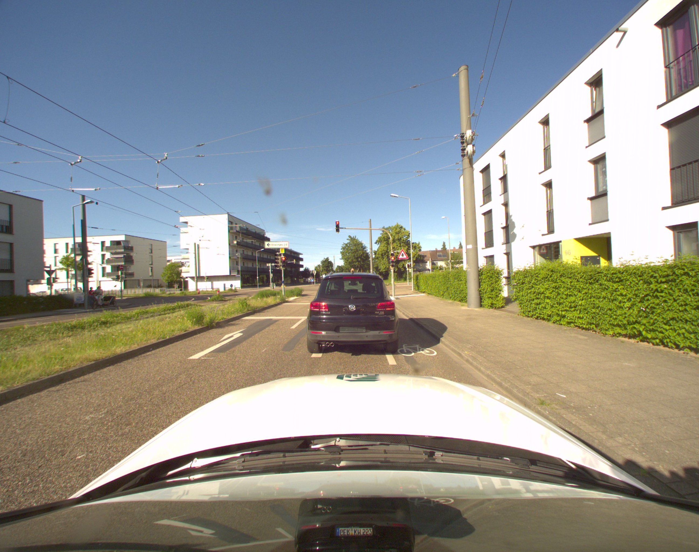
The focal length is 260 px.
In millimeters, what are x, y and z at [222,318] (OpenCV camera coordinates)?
(-4750, 1558, 9402)

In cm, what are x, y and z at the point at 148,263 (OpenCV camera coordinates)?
(-5149, -262, 6537)

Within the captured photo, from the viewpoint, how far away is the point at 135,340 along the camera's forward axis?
6109 mm

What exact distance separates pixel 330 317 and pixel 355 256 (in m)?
62.1

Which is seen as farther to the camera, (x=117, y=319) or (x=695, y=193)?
(x=117, y=319)

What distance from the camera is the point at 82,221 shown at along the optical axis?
78.6ft

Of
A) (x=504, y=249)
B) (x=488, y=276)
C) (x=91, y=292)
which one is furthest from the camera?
(x=91, y=292)

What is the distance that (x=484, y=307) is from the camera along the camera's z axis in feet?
34.7

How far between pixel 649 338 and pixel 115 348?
10.3m

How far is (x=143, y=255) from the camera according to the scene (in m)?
63.9

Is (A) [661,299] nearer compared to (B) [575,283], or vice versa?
(A) [661,299]

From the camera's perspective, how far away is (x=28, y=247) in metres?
21.1

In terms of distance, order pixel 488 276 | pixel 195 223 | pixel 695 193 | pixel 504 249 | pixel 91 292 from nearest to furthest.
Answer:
1. pixel 695 193
2. pixel 488 276
3. pixel 504 249
4. pixel 91 292
5. pixel 195 223

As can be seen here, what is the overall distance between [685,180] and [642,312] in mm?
5203

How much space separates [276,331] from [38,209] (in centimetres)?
2899

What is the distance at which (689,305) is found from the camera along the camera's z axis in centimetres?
413

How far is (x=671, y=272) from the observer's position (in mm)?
4284

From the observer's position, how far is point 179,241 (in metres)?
57.3

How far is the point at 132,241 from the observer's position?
6107 cm

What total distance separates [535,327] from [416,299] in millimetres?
9232

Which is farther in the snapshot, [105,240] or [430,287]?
[105,240]

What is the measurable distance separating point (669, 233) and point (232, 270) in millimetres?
60849

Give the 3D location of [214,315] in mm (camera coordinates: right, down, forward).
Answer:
(-4757, 1393, 8915)
